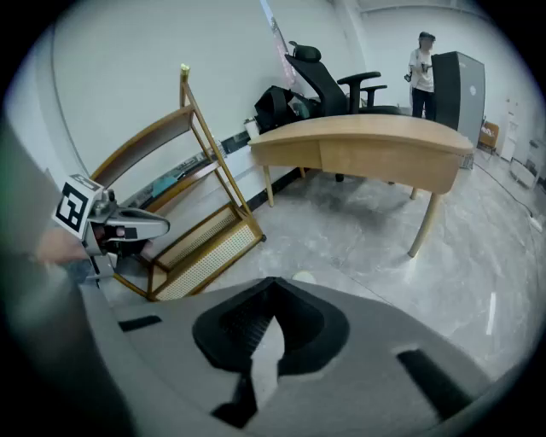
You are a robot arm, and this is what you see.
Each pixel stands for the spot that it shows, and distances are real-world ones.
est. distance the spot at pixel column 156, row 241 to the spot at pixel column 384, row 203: 138 centimeters.
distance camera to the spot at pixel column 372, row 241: 51 centimeters.
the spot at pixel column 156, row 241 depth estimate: 61 centimeters.
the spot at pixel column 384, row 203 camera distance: 63 centimeters.
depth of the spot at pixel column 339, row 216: 68 centimeters.
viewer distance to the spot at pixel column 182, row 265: 67 centimeters.
